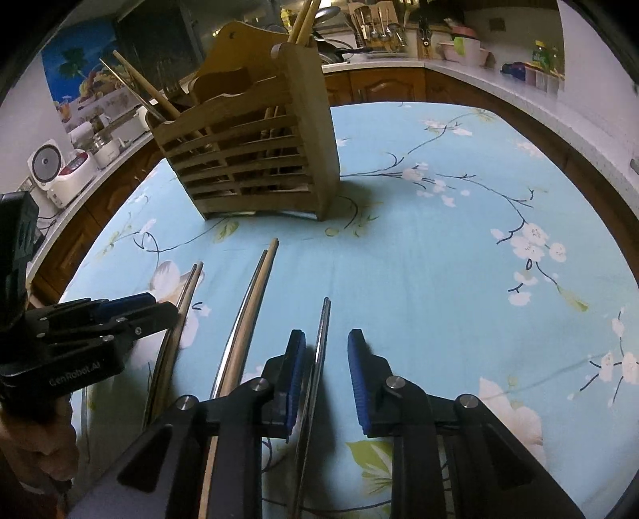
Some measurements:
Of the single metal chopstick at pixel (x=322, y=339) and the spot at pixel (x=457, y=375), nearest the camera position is the spot at pixel (x=457, y=375).
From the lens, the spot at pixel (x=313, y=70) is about 130 mm away.
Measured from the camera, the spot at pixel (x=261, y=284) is 164 mm away.
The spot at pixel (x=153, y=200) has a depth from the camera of 330 mm.
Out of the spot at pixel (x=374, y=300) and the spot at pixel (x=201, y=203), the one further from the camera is the spot at pixel (x=201, y=203).
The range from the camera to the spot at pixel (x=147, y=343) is 153 mm.
